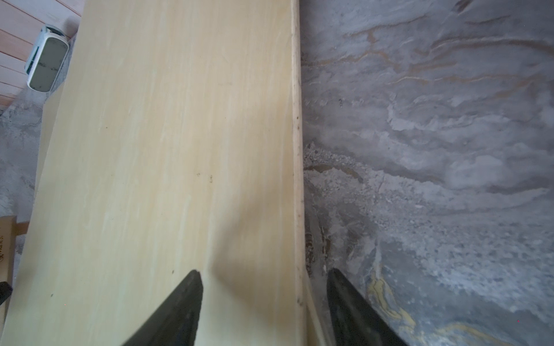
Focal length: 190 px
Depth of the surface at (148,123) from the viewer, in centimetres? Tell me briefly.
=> Seen from the camera, the surface at (148,123) lies at a depth of 14.9 cm.
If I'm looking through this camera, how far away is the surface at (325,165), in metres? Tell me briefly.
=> Measured from the camera, the surface at (325,165) is 0.138 m away.
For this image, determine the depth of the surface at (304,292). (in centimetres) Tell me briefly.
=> From the viewpoint of this photo, the surface at (304,292) is 8.6 cm away.
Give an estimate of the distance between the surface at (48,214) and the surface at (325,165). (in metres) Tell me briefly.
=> The straight-line distance between the surface at (48,214) and the surface at (325,165) is 0.270 m.
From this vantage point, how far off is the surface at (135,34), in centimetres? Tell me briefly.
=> Along the camera's viewing axis, the surface at (135,34) is 18.3 cm out.
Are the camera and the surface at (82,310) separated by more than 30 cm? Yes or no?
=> No
